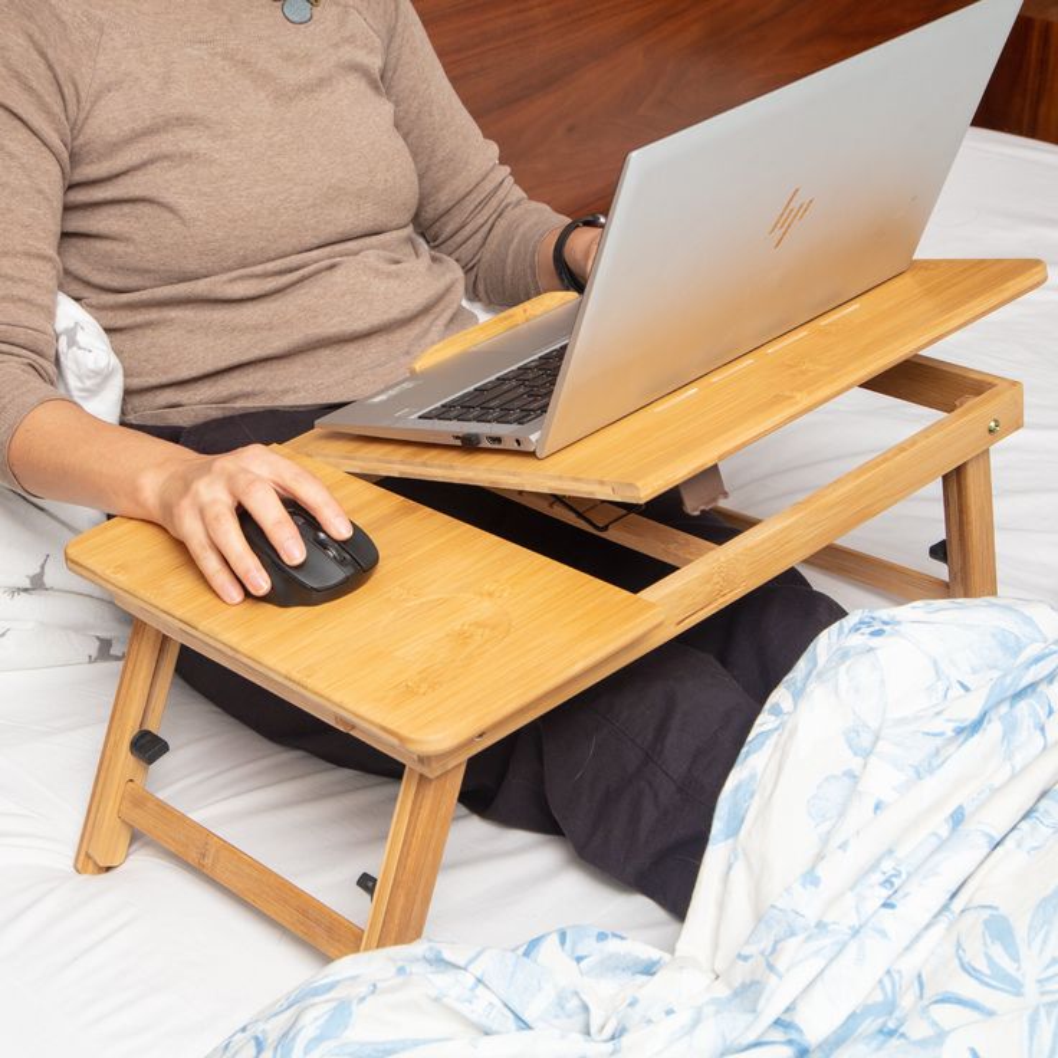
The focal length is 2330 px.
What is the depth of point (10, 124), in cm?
185.5
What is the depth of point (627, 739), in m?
1.726
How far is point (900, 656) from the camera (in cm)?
158.7
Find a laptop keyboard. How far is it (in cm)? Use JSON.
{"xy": [506, 394], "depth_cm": 170.7}
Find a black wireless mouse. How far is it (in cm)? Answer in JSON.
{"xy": [316, 565], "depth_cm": 155.7}
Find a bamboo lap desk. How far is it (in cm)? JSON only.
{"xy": [528, 605], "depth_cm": 155.9}
